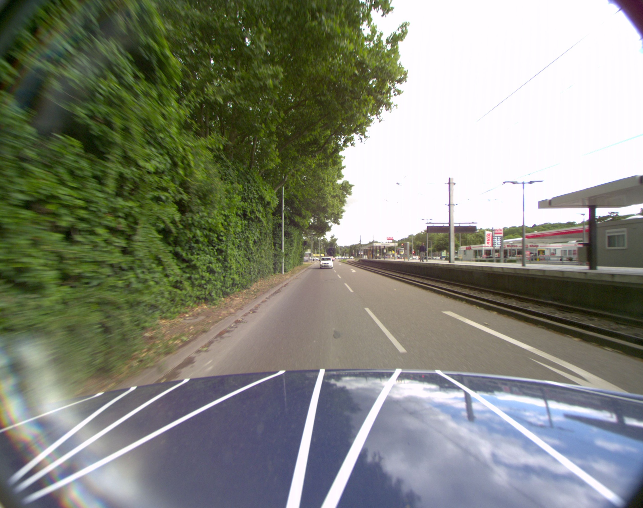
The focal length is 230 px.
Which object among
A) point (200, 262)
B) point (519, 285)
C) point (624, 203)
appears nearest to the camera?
point (200, 262)

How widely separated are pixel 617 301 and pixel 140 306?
11250mm

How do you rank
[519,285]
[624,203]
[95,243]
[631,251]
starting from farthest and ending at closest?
[631,251] > [519,285] > [624,203] > [95,243]

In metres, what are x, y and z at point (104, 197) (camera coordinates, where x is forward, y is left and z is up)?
(2.64, 2.56, 0.69)

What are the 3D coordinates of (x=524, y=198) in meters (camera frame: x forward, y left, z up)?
(10.97, -9.80, 2.81)

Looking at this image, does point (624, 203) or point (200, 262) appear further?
point (624, 203)

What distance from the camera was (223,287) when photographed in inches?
276

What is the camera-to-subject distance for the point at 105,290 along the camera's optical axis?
2.78 metres

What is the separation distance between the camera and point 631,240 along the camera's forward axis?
455 inches

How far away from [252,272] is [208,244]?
3387mm

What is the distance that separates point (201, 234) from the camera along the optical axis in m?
6.48

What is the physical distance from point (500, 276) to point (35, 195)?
42.1 feet

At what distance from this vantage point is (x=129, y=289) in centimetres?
308

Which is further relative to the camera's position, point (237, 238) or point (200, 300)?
point (237, 238)

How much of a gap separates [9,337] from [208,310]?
4.51m

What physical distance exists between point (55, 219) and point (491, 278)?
14.2 metres

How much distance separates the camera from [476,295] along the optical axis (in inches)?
387

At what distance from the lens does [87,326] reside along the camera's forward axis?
2487 mm

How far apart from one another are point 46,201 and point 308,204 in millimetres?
18127

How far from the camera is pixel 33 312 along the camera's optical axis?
6.63 feet

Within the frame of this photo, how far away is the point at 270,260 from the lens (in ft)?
47.2

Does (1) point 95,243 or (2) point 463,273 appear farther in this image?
(2) point 463,273

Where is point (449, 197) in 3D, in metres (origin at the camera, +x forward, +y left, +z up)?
(17.58, -9.84, 4.56)
